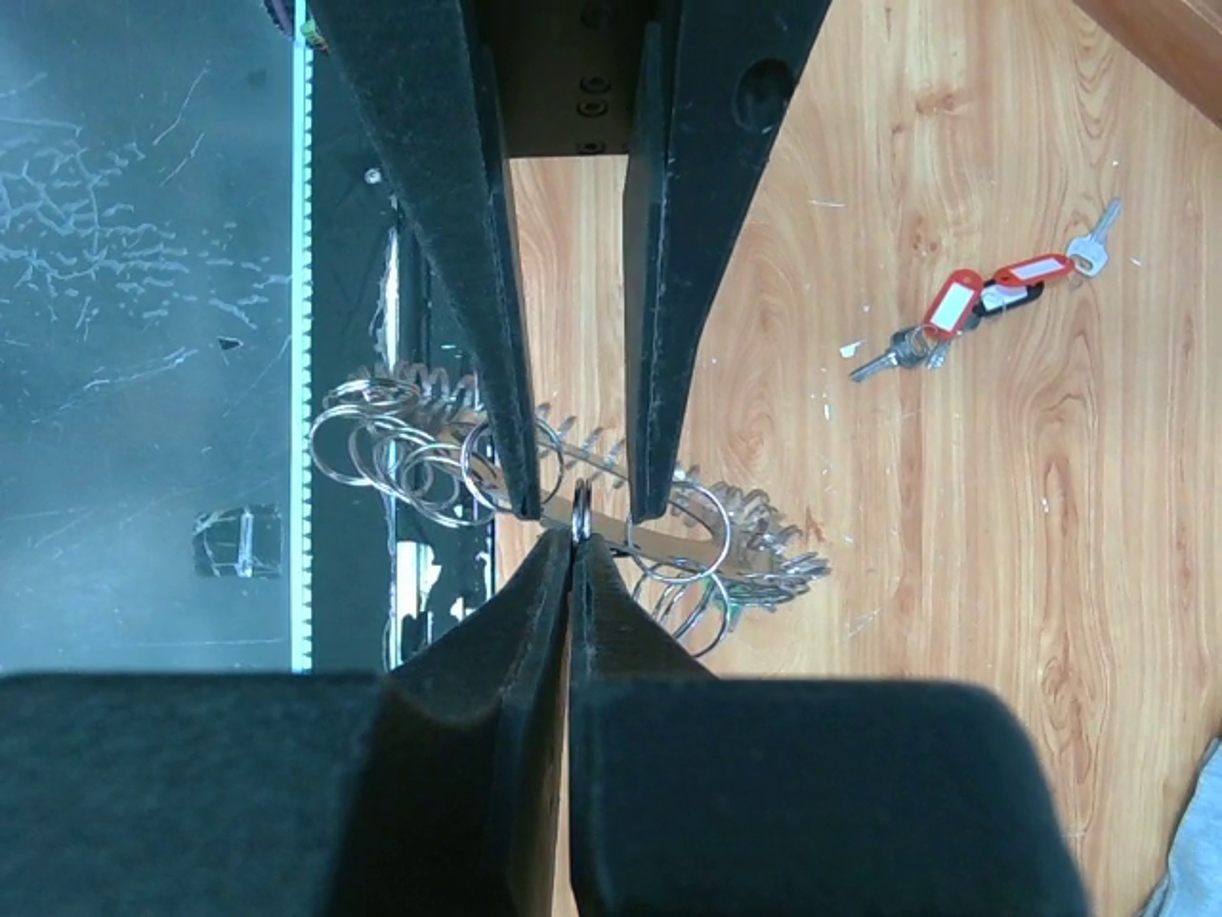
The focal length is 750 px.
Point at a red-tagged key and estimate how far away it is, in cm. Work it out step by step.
Location: (948, 314)
Edge pixels: (935, 336), (973, 272)
Size in the image = sqrt((973 - 935)^2 + (336 - 272)^2) = 74 px
Actual size: about 4.7 cm
Distance from the camera = focal length * actual size / size in the image = 750 * 4.7 / 74 = 47.6 cm
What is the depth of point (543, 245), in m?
0.47
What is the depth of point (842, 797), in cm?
3.0
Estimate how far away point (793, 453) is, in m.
0.47
